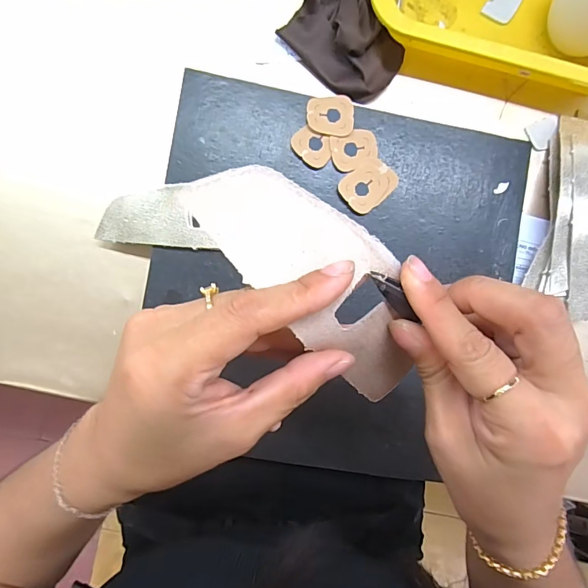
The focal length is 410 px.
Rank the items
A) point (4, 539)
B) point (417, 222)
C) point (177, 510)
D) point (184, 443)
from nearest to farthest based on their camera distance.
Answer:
point (184, 443), point (4, 539), point (417, 222), point (177, 510)

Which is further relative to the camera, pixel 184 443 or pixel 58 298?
pixel 58 298

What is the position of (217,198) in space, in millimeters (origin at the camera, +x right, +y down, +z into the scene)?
(-30, -38, 162)

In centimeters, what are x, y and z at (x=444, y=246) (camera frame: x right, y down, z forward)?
(12.9, -4.1, 34.0)

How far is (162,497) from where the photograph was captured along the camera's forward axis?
389 mm

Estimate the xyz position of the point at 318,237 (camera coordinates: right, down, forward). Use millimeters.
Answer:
(10, -22, 161)

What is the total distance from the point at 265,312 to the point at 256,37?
31.5 cm

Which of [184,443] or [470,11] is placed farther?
[470,11]

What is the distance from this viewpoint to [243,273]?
157 mm

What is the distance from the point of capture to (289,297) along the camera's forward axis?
0.143 m

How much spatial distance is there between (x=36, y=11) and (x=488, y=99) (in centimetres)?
39.8

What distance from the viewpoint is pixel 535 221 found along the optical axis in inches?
14.58

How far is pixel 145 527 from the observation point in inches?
13.99

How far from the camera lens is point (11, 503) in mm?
229

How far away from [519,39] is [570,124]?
90 mm

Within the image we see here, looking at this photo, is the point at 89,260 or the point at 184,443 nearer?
the point at 184,443

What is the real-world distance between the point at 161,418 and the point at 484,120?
37.1 cm

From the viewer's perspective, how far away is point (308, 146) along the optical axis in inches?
13.16

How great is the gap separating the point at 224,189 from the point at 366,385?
0.411 ft

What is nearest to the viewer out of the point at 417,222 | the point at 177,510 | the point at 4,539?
the point at 4,539

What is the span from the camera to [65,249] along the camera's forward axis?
355 mm

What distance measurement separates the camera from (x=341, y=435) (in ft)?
1.130

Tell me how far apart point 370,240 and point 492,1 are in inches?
13.51
